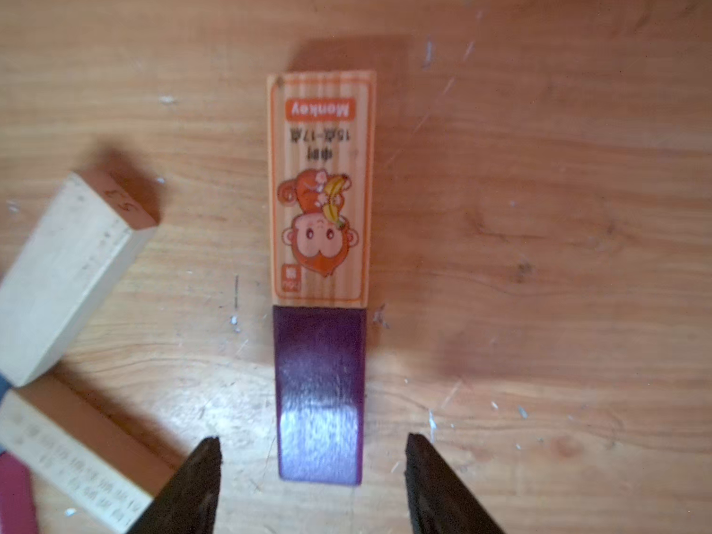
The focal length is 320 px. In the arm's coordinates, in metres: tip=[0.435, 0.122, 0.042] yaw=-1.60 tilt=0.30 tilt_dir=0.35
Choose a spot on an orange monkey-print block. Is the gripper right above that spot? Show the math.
Orange monkey-print block: at (320, 188)
Where the gripper would land: (318, 438)
Gap right in the image ≈ 0.000 m
Gap up in the image ≈ 0.073 m
Image right, in the arm's axes = (cos(yaw), sin(yaw)) = (cos(-1.60), sin(-1.60)) = (-0.029, -1.000)
Image up, in the arm's axes = (-sin(yaw), cos(yaw)) = (1.000, -0.029)
Move = gap right × image right + gap up × image up = 0.000 × (-0.029, -1.000) + 0.073 × (1.000, -0.029) = (0.073, -0.002) m
New position = tip + move = (0.435, 0.122) + (0.073, -0.002) = (0.508, 0.120) m
Distance to move = √(0.073² + (-0.002)²) = 0.073 m
Lined up (within 0.02 m)? 0.073 ≥ 0.02, so no
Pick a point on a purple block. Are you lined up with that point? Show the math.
Purple block: at (320, 389)
Where the gripper would land: (318, 438)
Gap right in the image ≈ 0.001 m
Gap up in the image ≈ 0.016 m
Image right, in the arm's axes = (cos(yaw), sin(yaw)) = (cos(-1.60), sin(-1.60)) = (-0.029, -1.000)
Image up, in the arm's axes = (-sin(yaw), cos(yaw)) = (1.000, -0.029)
Move = gap right × image right + gap up × image up = 0.001 × (-0.029, -1.000) + 0.016 × (1.000, -0.029) = (0.016, -0.001) m
New position = tip + move = (0.435, 0.122) + (0.016, -0.001) = (0.451, 0.121) m
Distance to move = √(0.016² + (-0.001)²) = 0.016 m
Lined up (within 0.02 m)? 0.016 < 0.02, so yes
